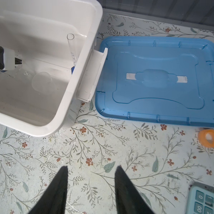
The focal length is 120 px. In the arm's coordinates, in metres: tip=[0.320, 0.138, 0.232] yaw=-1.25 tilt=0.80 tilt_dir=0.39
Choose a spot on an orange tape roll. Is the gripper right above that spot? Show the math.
Orange tape roll: pixel (210, 137)
Spot straight below the gripper: (96, 155)
Offset right in the picture ≈ 0.277 m
Offset up in the picture ≈ 0.038 m
Picture right, in the arm's axes = (cos(yaw), sin(yaw)) = (cos(-1.25), sin(-1.25)) = (0.315, -0.949)
Picture up, in the arm's axes = (-sin(yaw), cos(yaw)) = (0.949, 0.315)
Move = offset right × picture right + offset up × picture up = 0.277 × (0.315, -0.949) + 0.038 × (0.949, 0.315) = (0.123, -0.251) m
Goal = tip + move = (0.320, 0.138) + (0.123, -0.251) = (0.443, -0.113) m
Distance to move = √(0.123² + (-0.251)²) = 0.280 m
Lined up (within 0.02 m)? 0.280 ≥ 0.02, so no
